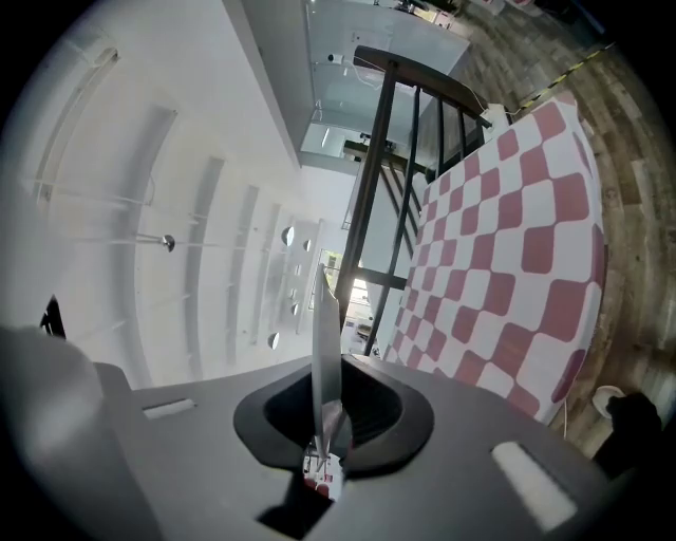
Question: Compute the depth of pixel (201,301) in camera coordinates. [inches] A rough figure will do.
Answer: 109

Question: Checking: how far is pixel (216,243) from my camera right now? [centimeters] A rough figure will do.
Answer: 291

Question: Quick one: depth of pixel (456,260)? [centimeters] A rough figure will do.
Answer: 39

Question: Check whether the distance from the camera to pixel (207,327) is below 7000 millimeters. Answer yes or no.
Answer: Yes

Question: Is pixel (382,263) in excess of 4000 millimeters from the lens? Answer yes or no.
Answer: No

